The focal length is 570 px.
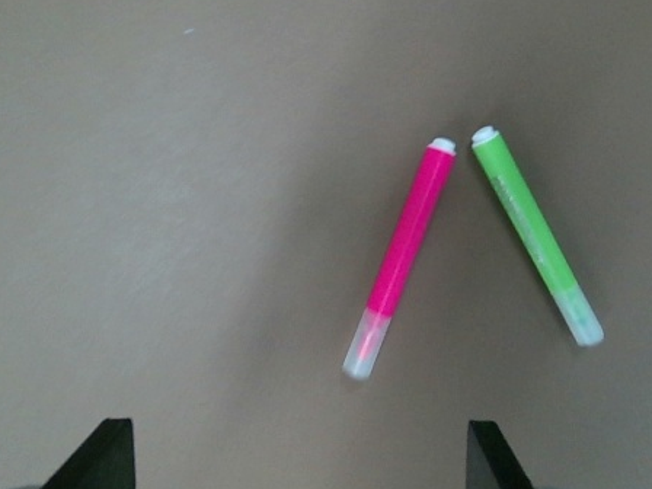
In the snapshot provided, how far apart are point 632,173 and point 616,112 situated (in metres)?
0.035

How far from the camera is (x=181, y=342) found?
30.5 centimetres

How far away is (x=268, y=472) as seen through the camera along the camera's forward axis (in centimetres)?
31.9

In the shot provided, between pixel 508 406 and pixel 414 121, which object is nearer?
pixel 414 121

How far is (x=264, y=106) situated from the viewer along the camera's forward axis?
0.289 metres

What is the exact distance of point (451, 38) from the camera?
11.36 inches

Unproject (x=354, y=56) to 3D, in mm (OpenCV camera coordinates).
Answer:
(15, -98, 287)

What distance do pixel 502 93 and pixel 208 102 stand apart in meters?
0.154

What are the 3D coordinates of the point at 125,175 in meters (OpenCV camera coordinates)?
(-0.103, -0.036, 0.290)

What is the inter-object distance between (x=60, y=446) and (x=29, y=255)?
105 mm

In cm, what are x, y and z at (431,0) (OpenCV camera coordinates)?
(5.5, -12.6, 28.5)

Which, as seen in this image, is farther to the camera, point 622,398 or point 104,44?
point 622,398

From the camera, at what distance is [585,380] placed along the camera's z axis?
1.052ft

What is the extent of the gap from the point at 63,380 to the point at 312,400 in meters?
0.133

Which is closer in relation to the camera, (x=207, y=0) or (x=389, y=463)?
(x=207, y=0)

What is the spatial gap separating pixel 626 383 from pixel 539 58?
0.625ft

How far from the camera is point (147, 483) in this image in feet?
1.037

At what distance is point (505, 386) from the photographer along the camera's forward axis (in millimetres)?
319

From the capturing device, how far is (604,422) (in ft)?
1.067

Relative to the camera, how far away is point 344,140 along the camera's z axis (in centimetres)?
29.4

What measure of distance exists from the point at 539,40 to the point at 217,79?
0.170 meters
